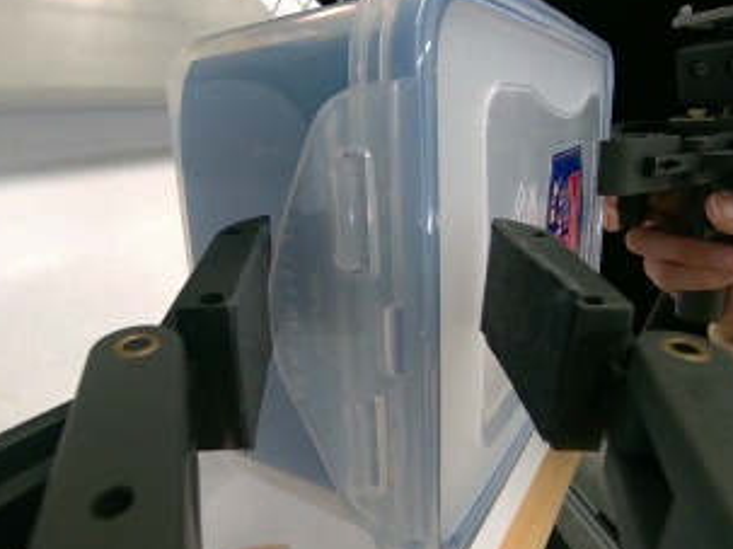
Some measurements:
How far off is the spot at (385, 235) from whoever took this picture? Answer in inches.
I'd say 4.0 inches.
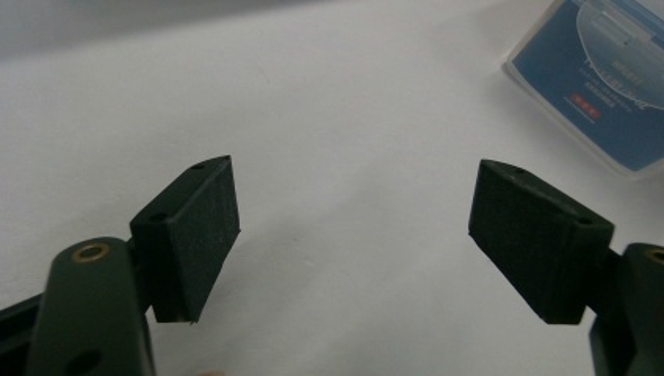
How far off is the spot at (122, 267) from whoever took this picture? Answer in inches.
I'd say 2.5 inches.
